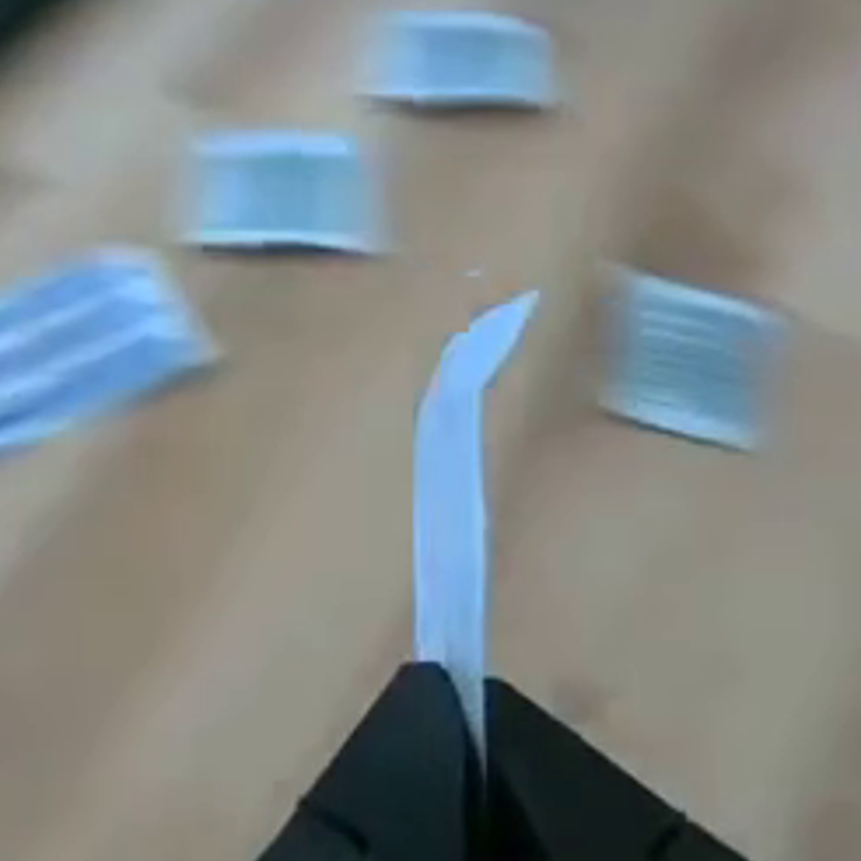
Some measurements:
The small packet at (281,187) has a width of 6.0 centimetres.
The small packet at (281,187) sits 36.7 centimetres from the camera.
